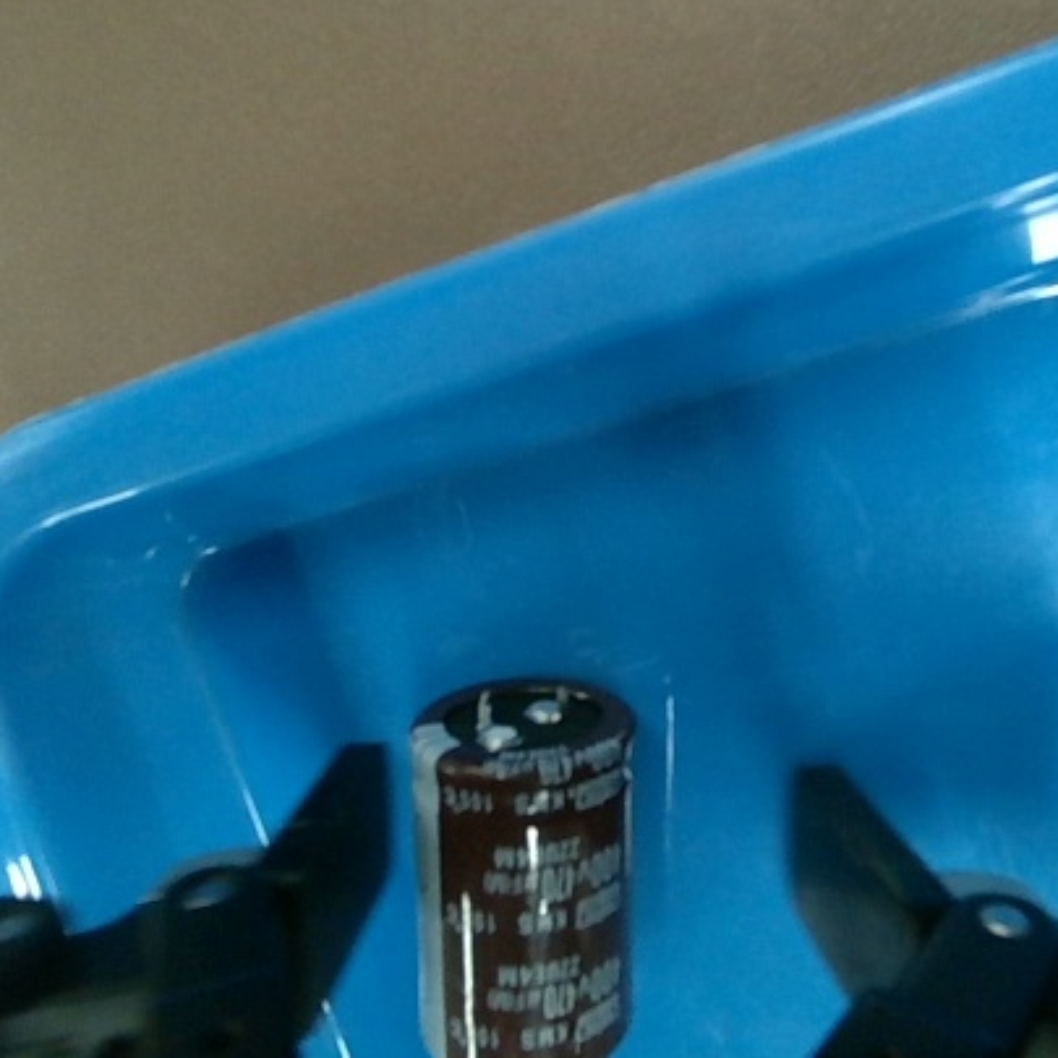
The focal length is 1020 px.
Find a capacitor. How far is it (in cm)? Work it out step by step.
Pixel: (523, 761)
Endpoints: (419, 869), (628, 869)
Size in pixels = 628 - 419 = 209 px
Actual size ~ 2.7 cm
Distance = focal length * actual size / size in pixels = 1020 * 2.7 / 209 = 13.2 cm
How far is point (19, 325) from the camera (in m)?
0.165
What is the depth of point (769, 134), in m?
0.135
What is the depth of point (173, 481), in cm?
12.3
